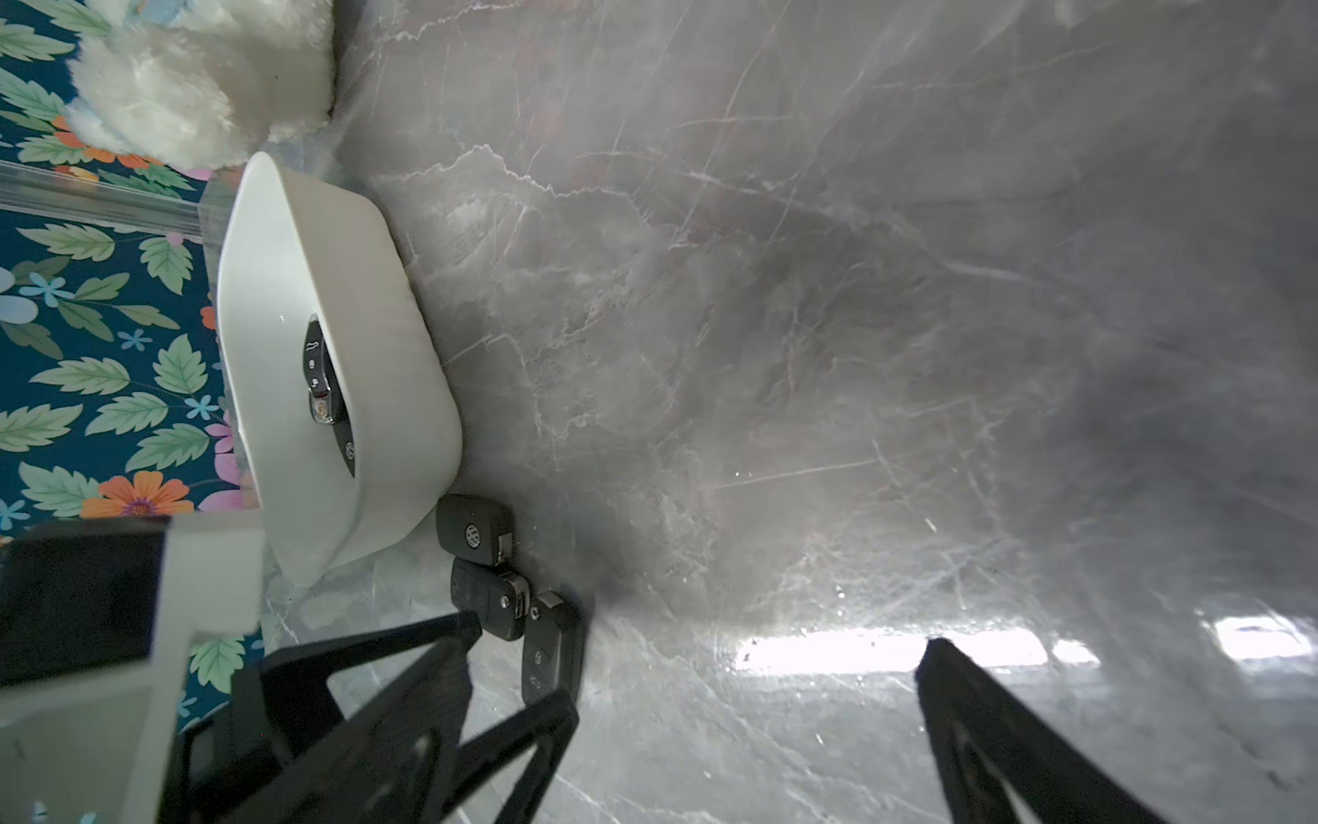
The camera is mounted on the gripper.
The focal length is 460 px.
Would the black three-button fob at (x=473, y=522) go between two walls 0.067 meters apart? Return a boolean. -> True
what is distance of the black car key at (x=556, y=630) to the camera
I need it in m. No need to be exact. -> Roughly 0.23 meters
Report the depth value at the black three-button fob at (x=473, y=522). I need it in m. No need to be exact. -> Roughly 0.27 meters
